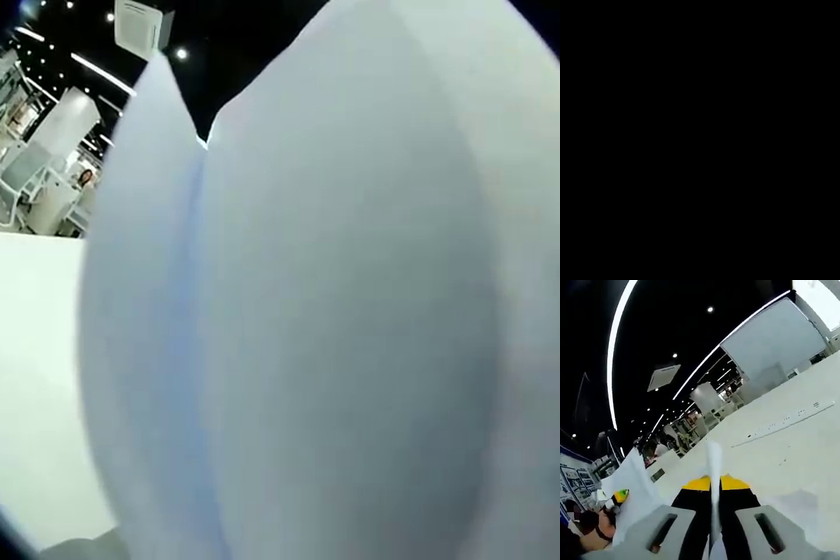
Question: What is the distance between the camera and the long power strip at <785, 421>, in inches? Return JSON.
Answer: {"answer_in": 9.3}

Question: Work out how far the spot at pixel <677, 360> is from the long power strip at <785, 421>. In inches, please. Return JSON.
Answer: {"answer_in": 153.8}

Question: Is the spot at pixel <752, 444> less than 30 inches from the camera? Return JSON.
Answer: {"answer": true}

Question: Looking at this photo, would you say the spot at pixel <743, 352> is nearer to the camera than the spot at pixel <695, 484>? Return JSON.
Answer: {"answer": false}

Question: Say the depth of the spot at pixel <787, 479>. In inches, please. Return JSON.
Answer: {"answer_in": 4.2}

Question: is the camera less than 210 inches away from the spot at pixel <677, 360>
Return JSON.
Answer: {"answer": true}

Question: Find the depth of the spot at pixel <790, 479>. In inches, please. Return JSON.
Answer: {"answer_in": 4.1}

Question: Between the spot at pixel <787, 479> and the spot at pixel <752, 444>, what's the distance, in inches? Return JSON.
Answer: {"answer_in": 6.6}

